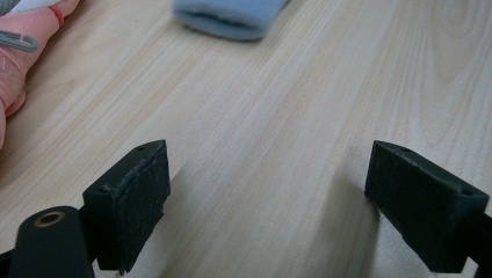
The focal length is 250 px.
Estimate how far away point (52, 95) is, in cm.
12.6
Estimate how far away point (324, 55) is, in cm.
14.0
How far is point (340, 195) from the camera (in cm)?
10.3
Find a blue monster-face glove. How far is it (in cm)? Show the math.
Position in the image: (232, 20)
Edges: (179, 20), (274, 20)
Apparent span = 274 - 179 = 95 px
Actual span ≈ 5.5 cm
Depth = focal length * actual span / apparent span = 250 * 5.5 / 95 = 14.5 cm
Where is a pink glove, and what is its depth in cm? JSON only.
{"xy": [38, 22], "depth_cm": 12.2}
